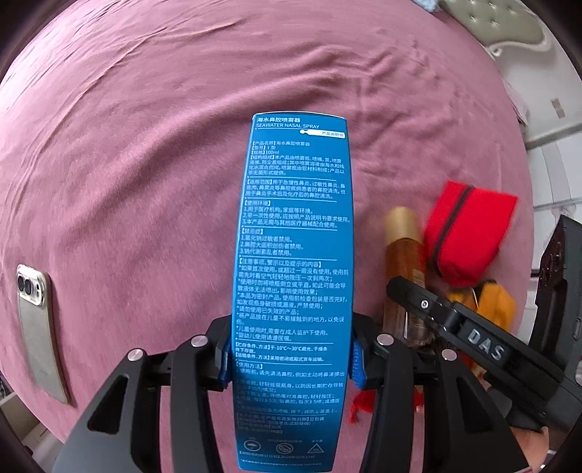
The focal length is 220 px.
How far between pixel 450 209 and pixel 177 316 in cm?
27.5

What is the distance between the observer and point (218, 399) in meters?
0.150

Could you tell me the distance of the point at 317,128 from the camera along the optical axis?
8.9 centimetres

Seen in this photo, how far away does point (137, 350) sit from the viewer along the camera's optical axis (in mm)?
65

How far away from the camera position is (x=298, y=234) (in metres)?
0.081

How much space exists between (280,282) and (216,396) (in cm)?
14.9

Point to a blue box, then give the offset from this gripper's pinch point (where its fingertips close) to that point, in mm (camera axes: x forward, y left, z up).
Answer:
(295, 255), offset (-51, -1, 31)

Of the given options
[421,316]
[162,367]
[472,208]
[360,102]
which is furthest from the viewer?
[360,102]

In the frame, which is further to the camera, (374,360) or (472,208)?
(472,208)

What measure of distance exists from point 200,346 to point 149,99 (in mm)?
222

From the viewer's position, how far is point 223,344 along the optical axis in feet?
0.244

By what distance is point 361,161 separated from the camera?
0.203 m

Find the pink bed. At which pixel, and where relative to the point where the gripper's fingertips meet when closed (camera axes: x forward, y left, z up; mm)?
(146, 146), offset (18, 125, 118)

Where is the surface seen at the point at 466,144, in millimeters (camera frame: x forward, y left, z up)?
(260, -290, 164)

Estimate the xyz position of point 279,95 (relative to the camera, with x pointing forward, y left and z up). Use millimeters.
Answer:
(184, 13, 144)

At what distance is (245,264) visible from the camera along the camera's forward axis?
0.079m

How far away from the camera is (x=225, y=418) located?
0.149 metres

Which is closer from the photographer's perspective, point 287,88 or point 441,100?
point 287,88

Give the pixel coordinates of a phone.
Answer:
(36,328)

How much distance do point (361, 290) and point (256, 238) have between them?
0.460ft
